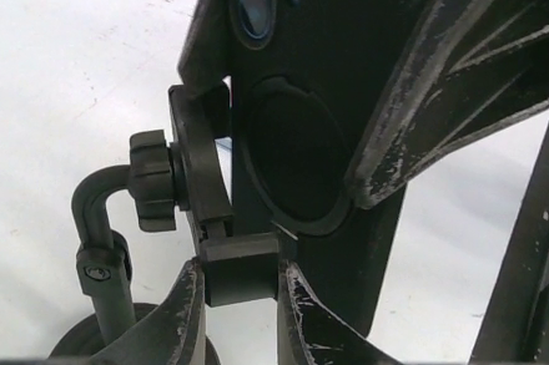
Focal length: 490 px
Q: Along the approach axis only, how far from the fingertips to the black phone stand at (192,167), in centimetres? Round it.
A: roughly 3 centimetres
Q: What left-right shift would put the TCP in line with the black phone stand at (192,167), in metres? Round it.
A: left: 0.02 metres
